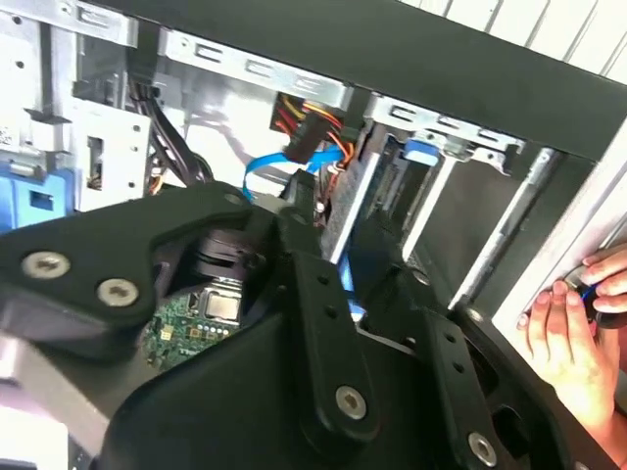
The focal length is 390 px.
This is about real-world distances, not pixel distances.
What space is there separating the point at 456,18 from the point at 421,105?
0.654ft

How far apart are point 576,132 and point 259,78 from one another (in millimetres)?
155

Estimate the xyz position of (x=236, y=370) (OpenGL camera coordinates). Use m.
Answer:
(-0.013, -0.025, -0.069)

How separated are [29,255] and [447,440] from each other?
0.263 feet

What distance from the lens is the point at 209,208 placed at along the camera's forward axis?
106 mm

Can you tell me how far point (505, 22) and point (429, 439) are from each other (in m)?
0.360

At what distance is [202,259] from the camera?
4.28 inches

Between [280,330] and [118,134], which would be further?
[118,134]

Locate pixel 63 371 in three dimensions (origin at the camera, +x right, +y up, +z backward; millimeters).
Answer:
(-40, -23, -62)

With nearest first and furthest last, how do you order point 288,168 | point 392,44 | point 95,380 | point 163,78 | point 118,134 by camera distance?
point 95,380 < point 392,44 < point 118,134 < point 163,78 < point 288,168

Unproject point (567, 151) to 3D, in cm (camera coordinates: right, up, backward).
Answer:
(12.7, 4.0, -19.1)

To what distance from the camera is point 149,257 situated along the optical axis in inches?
3.13

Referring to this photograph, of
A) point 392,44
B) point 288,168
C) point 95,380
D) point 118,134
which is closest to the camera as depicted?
point 95,380

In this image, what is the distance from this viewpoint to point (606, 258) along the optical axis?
0.404 metres

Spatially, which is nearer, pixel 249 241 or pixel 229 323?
pixel 249 241

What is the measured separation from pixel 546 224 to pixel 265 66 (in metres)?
0.169

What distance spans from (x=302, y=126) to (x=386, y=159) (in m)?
0.065

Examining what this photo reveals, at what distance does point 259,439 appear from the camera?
60mm

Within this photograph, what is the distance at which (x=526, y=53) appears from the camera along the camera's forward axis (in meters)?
0.169

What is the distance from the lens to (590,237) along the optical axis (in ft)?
1.404

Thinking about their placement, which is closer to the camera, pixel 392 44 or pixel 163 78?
pixel 392 44

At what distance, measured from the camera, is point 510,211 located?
21.4 centimetres

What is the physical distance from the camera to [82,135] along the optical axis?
18.9cm
